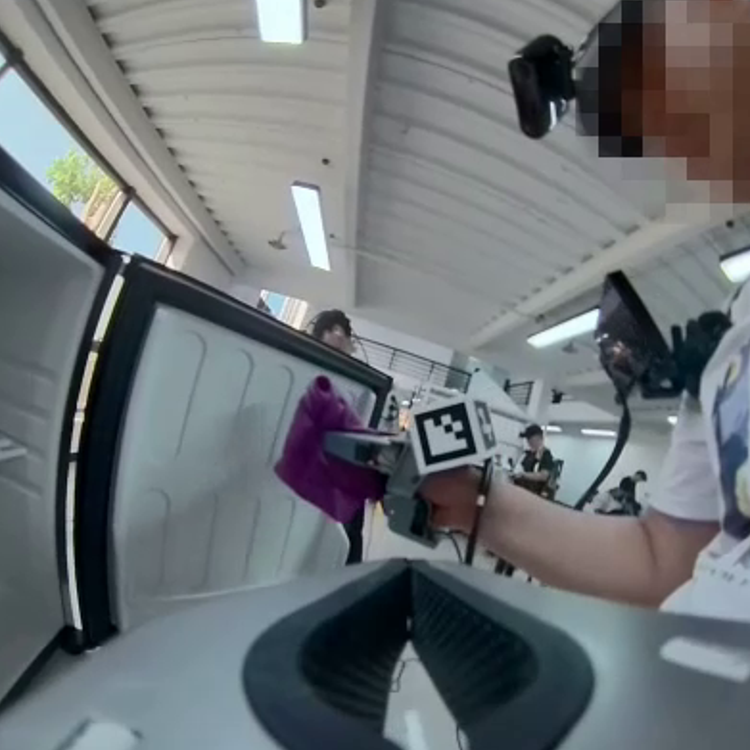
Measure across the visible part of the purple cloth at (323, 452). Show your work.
True span ≈ 12.7 cm
Edge pixels: (294, 417), (364, 501)
Span in pixels = √((364 - 294)² + (501 - 417)²) = 109 px
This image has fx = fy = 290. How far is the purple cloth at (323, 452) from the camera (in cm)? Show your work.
Depth = focal length × true span / span in pixels = 290 × 12.7 / 109 = 33.8 cm
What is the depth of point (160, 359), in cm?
22.8
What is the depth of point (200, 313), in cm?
24.9
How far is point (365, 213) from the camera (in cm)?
213.8
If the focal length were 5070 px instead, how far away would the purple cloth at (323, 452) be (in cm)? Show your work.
Depth = focal length × true span / span in pixels = 5070 × 12.7 / 109 = 590.7 cm
